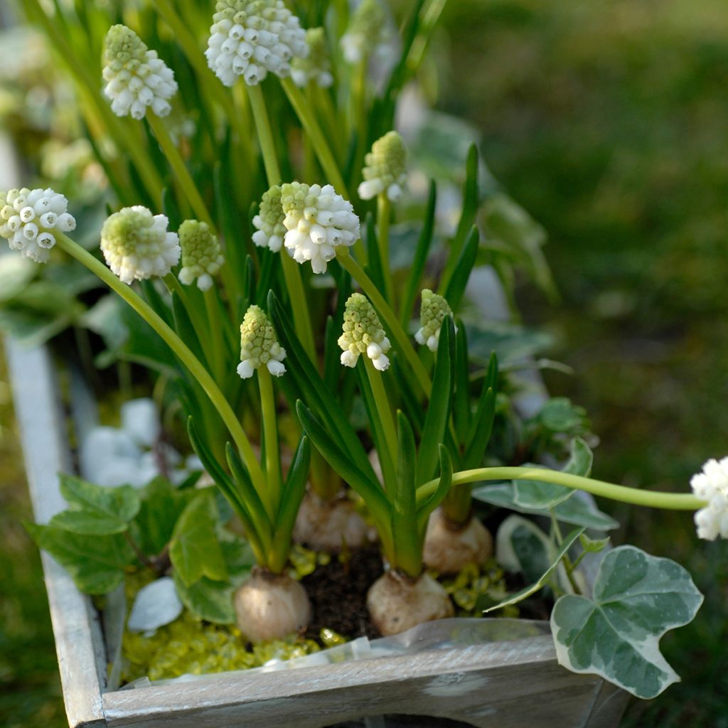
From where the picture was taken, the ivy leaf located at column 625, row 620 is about 51 cm away.
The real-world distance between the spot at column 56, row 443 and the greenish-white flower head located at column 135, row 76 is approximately 19 cm.
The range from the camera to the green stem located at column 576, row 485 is 46 cm.
